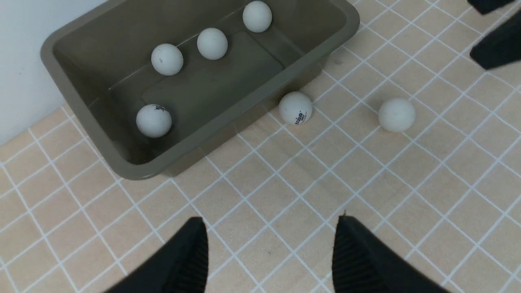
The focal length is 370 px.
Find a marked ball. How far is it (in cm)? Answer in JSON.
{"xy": [296, 108], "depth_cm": 42.0}
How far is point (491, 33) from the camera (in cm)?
26.8
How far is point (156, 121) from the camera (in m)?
0.425
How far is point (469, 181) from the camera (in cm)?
40.6
